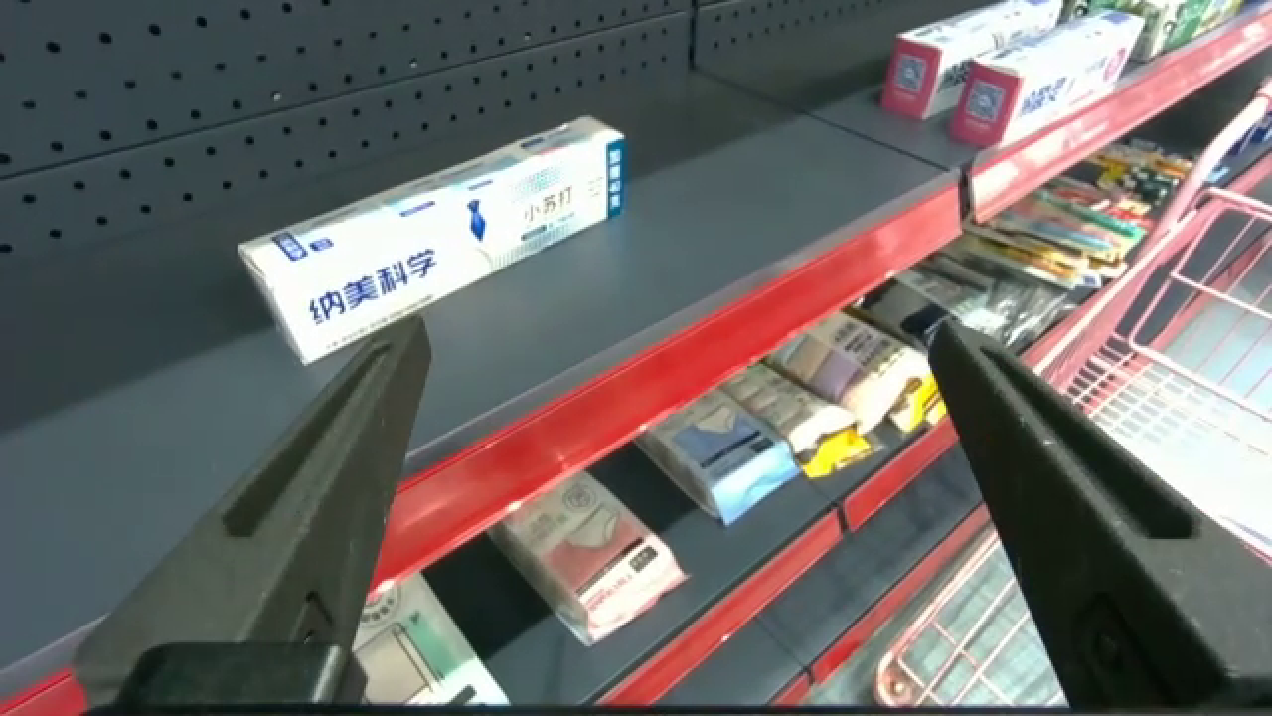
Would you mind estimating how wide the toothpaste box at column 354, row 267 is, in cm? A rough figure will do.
6cm
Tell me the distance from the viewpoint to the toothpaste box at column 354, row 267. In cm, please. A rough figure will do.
30cm
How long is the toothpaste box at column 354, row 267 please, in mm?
202mm
